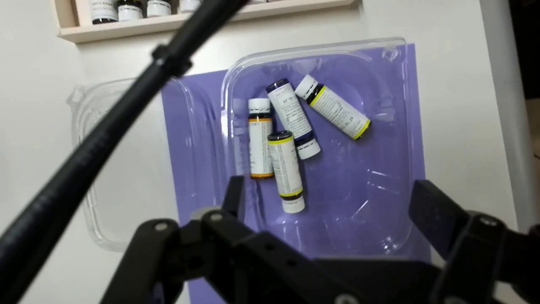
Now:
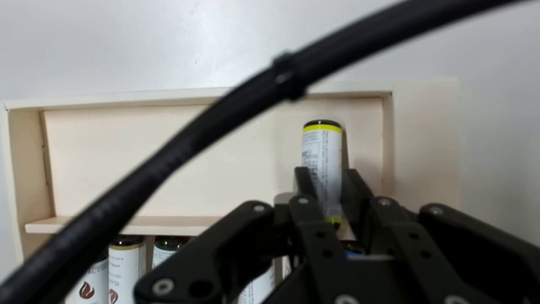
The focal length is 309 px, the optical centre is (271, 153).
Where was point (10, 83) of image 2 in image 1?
out of view
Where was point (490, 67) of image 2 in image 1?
out of view
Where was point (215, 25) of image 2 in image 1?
out of view
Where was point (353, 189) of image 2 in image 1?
on the gripper
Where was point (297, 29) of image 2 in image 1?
out of view
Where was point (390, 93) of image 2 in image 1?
out of view
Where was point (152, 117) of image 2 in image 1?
out of view
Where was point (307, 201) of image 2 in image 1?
on the gripper
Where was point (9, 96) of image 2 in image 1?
out of view
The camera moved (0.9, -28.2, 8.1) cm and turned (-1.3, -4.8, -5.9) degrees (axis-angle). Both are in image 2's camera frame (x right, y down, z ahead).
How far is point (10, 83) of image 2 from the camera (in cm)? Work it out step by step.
In image 1: out of view, so can't triangulate
Depth by eye ~ 23.1 cm
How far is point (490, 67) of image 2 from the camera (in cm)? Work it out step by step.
In image 1: out of view, so can't triangulate
Depth by eye ~ 18.9 cm
